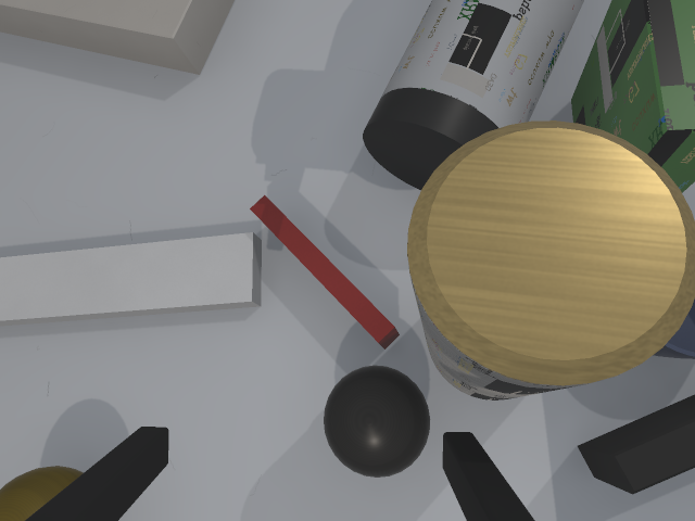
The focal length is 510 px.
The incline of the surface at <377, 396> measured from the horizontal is 24 degrees.
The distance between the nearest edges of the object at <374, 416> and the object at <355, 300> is 0.009 metres.
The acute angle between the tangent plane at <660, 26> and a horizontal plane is 0 degrees.
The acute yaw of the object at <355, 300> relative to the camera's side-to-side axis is 47 degrees.
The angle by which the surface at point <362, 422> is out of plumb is 82 degrees.
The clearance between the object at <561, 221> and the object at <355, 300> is 0.012 metres.
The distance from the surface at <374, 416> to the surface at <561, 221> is 0.110 metres.
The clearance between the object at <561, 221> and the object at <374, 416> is 0.011 metres.
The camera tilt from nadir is 19 degrees.
